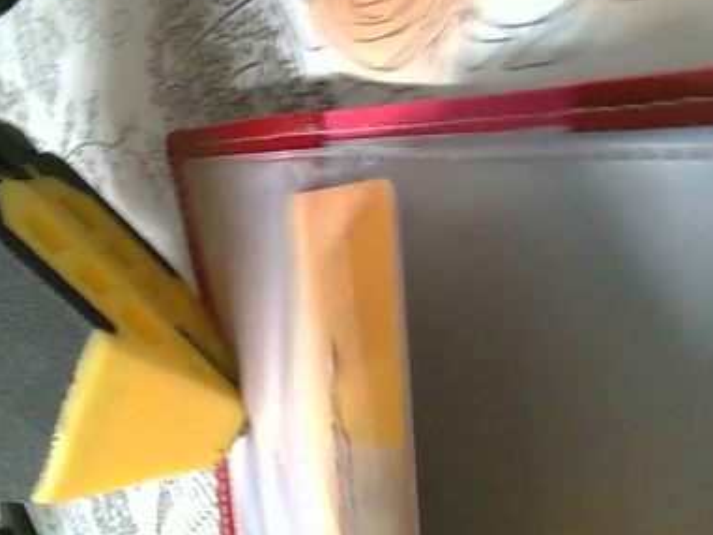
For my depth test, please say which of the surface at (682, 266) and the surface at (197, 262) is the farther object. The surface at (197, 262).
What's the camera depth reading for the surface at (40, 477)? [centimeters] A rough figure will do. Don't use digits. Twelve centimetres.
Checking: how far is the surface at (575, 498) from my camera right now? [centimeters] A rough figure will do. Don't use digits. Nine centimetres.
